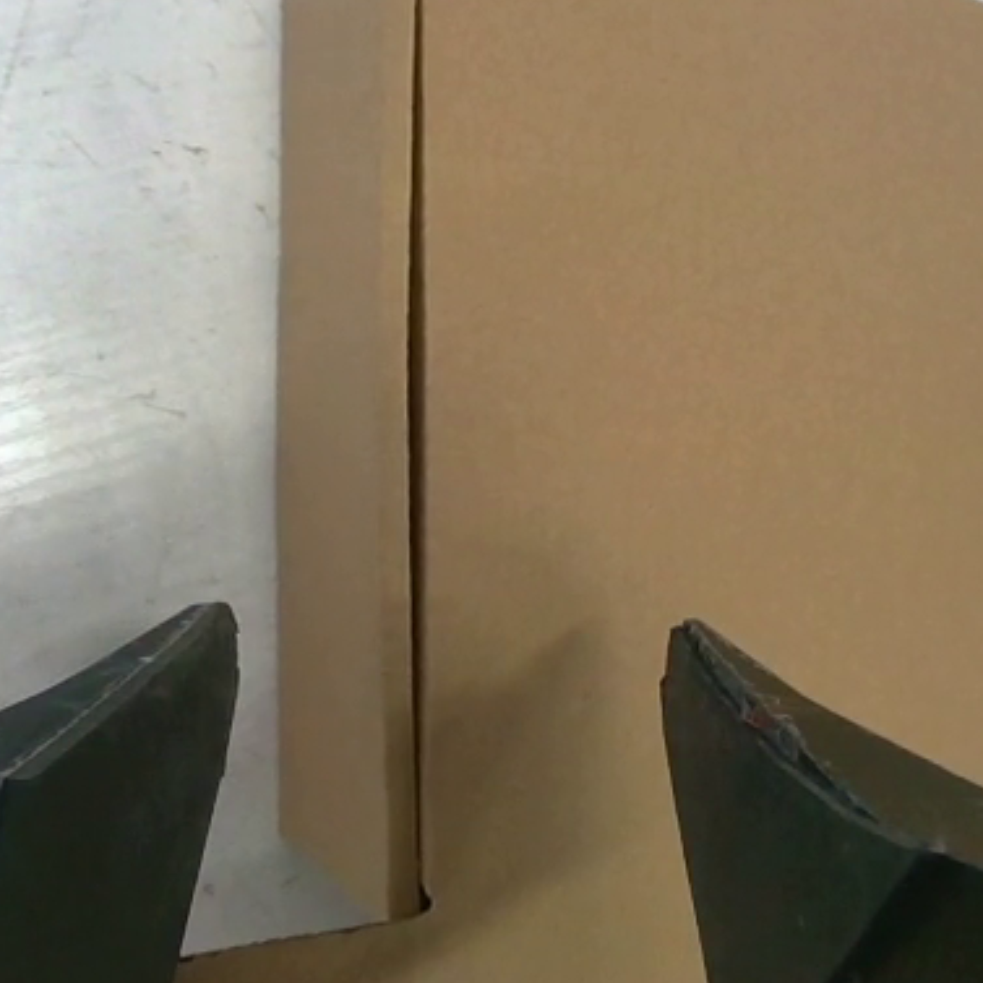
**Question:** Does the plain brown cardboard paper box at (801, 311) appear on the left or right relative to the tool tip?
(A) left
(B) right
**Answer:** B

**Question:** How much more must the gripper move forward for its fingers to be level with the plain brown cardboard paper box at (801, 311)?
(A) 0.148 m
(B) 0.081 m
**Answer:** B

